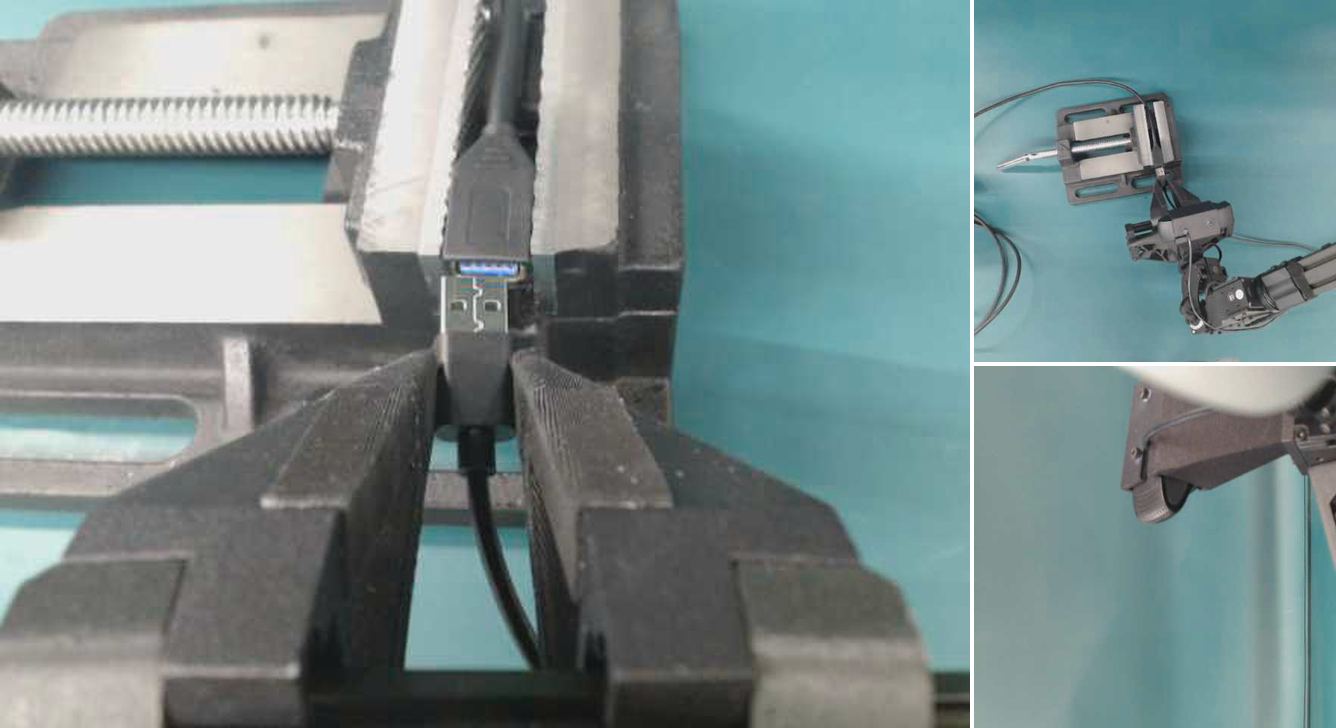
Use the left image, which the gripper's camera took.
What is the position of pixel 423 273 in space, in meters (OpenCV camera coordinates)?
(-0.012, -0.022, 0.207)

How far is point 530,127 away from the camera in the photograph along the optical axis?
0.225 m

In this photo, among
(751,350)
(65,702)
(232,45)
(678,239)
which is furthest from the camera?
(232,45)

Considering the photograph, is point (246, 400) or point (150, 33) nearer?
point (246, 400)

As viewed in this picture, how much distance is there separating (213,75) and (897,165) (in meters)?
0.205

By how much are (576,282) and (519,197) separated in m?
0.021

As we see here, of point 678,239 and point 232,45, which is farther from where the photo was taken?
point 232,45

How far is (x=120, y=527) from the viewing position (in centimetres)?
8.4

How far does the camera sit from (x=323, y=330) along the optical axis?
229mm

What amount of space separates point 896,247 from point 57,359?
222mm

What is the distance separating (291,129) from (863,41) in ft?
0.627

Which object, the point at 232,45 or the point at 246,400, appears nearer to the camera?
the point at 246,400

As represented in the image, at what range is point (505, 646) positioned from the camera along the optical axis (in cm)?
20.4

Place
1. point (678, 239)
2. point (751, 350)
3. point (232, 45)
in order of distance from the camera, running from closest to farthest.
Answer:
point (678, 239) < point (751, 350) < point (232, 45)

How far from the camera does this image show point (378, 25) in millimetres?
296

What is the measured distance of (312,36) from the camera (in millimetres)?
297

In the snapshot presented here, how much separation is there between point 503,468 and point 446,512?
18 millimetres

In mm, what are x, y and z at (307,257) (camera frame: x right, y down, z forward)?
(-42, -29, 238)

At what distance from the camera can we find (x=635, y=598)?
0.077m

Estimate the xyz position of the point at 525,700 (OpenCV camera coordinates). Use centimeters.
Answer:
(0.4, 2.5, 7.6)

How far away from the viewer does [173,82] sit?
0.298 meters

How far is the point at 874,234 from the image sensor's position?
10.73 inches

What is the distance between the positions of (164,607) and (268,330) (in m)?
0.160
